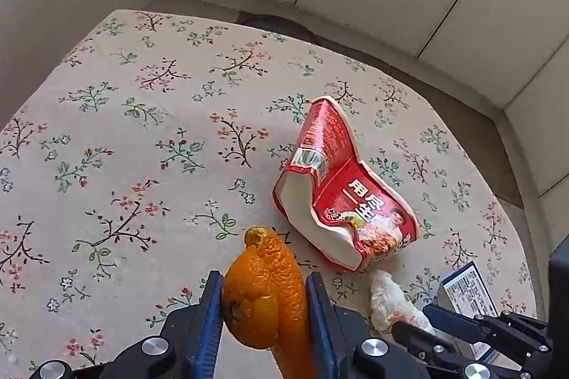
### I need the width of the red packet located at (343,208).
10.2 centimeters.

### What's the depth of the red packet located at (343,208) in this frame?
25.9 centimeters.

